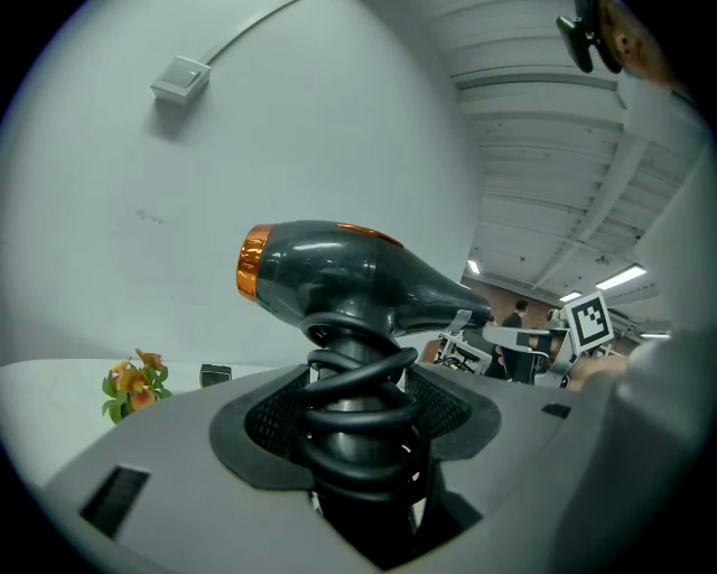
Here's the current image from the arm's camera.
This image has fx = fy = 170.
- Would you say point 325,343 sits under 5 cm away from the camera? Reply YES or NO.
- NO
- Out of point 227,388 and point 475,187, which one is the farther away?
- point 475,187
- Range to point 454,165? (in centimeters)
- 82.1 cm
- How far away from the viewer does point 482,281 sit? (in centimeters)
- 465.1 cm
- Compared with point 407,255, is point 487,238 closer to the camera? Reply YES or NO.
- NO
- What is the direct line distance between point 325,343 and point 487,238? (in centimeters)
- 377.9 cm
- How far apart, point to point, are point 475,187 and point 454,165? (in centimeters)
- 58.7 cm
